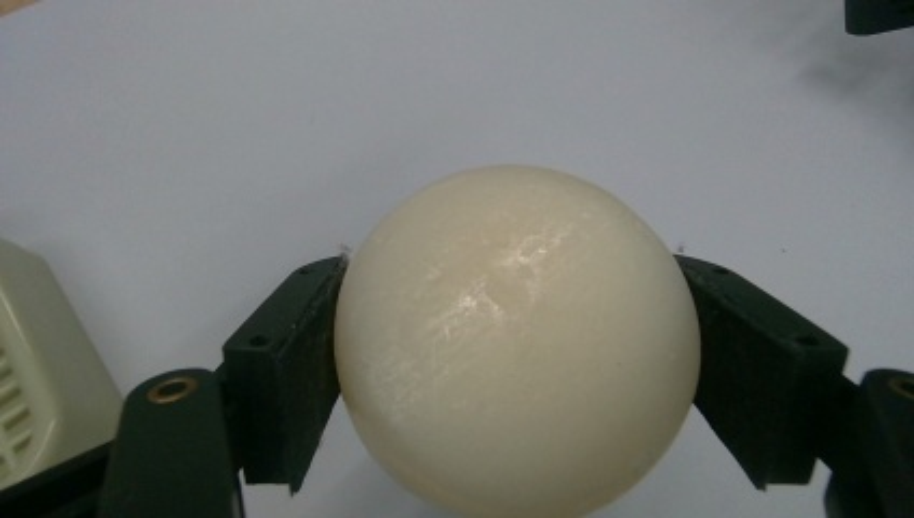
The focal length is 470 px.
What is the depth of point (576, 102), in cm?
23.7
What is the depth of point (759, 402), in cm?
7.2
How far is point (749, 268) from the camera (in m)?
0.192
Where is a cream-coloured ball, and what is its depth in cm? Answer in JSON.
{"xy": [518, 348], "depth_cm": 7.0}
